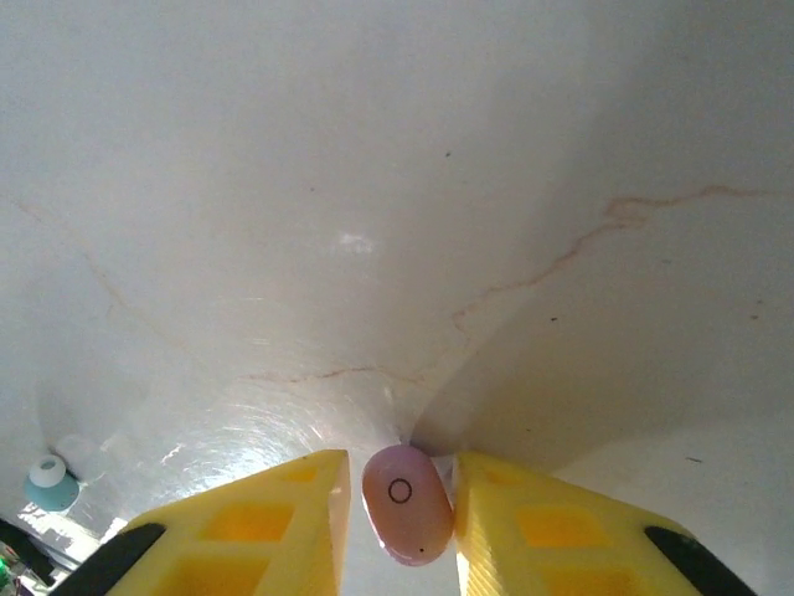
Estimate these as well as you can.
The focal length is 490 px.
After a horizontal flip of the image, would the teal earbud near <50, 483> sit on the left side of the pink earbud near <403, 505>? No.
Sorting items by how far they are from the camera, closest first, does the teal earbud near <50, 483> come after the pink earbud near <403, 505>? Yes.
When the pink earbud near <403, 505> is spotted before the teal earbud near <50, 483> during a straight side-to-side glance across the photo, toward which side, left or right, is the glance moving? Left.
